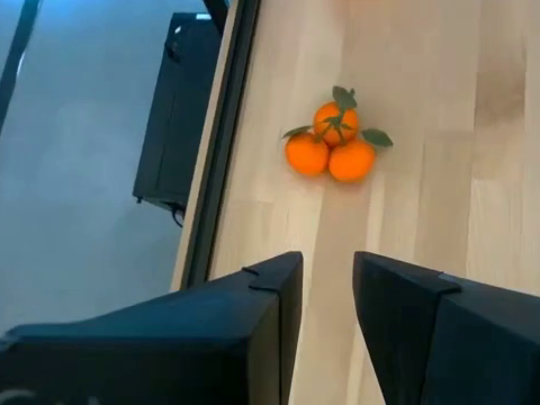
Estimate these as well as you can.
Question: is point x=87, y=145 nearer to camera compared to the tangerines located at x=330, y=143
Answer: no

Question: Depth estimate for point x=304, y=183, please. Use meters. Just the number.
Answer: 0.372

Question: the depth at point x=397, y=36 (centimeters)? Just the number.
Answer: 39.3

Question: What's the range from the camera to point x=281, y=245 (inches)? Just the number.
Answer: 14.2

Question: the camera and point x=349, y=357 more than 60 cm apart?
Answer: no

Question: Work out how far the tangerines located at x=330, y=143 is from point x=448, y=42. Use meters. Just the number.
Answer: 0.180

